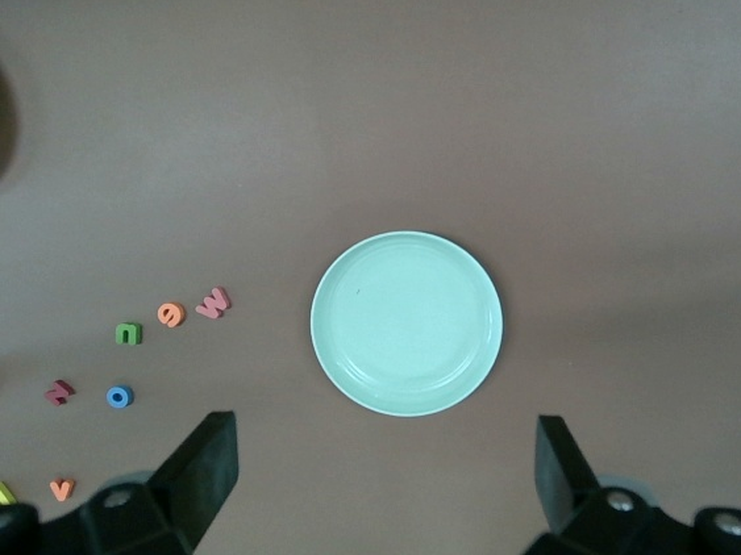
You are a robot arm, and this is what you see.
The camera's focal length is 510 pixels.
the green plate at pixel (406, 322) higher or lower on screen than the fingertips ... higher
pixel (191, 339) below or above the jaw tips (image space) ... above
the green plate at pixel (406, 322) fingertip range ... 38 cm
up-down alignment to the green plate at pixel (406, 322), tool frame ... down 7 cm
